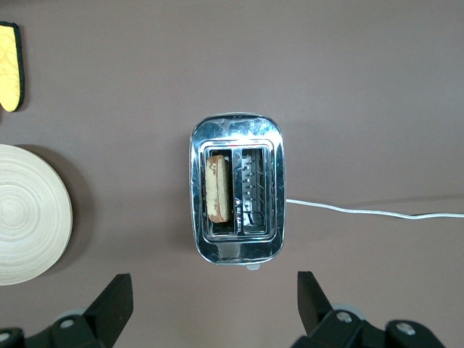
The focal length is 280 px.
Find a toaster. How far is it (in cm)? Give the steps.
Pixel: (236, 134)
Edges: (237, 113), (237, 264)
Apparent span = 264 - 113 = 151 px
True span ~ 24.8 cm
Depth = focal length * true span / apparent span = 280 * 24.8 / 151 = 46.0 cm
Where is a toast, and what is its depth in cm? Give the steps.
Pixel: (218, 191)
Edges: (215, 155), (218, 222)
Apparent span = sqrt((218 - 215)**2 + (222 - 155)**2) = 67 px
True span ~ 10.9 cm
Depth = focal length * true span / apparent span = 280 * 10.9 / 67 = 45.6 cm
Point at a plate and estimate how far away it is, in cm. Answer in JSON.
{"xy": [25, 217], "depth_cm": 59.7}
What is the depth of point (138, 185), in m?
0.630
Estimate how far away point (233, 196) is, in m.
0.461
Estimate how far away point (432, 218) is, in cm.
65.1
